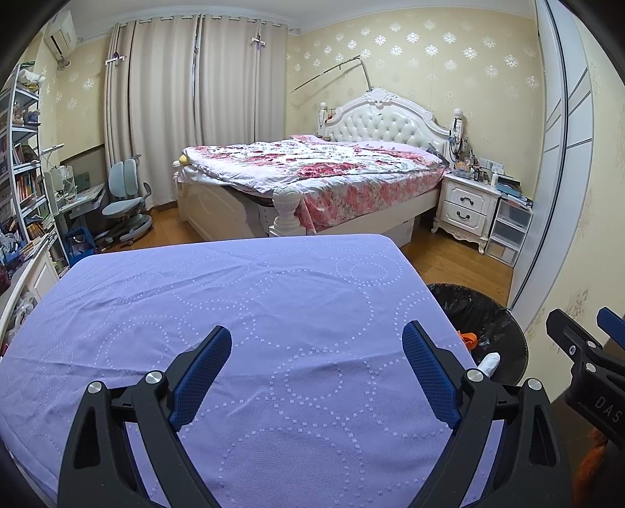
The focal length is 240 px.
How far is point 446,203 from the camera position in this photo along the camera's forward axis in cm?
179.6

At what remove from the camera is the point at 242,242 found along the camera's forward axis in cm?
44.7

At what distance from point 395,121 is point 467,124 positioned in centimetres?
78.8

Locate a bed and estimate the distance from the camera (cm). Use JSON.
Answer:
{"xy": [313, 172], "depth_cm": 97.5}

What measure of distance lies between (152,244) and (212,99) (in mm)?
1924

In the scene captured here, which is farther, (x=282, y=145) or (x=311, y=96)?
(x=311, y=96)

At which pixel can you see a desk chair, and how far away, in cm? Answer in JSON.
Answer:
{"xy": [127, 203], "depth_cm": 172.7}

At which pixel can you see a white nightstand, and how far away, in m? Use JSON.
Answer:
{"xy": [467, 207], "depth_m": 1.665}

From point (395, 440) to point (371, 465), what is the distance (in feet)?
0.10

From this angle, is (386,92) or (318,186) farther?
(386,92)

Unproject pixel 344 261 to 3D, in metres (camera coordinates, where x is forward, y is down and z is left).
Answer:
(0.387, -0.003, -0.049)

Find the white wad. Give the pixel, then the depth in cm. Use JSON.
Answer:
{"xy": [490, 362], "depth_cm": 33.0}

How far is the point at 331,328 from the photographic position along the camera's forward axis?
10.53 inches

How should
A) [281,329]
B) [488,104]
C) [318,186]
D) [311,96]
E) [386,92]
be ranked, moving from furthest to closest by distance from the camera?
[311,96], [386,92], [488,104], [318,186], [281,329]

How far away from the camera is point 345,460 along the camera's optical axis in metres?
0.14

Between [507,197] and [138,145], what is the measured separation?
3.63 meters

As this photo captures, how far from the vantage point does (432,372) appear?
0.08 meters

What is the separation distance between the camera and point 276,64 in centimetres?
253.2

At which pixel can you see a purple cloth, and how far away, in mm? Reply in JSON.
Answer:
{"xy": [254, 305], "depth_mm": 302}

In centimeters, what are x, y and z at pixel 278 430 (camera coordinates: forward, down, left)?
(16.5, 14.1, 3.0)

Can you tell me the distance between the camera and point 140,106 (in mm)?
1698

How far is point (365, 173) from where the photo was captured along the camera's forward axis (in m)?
1.16
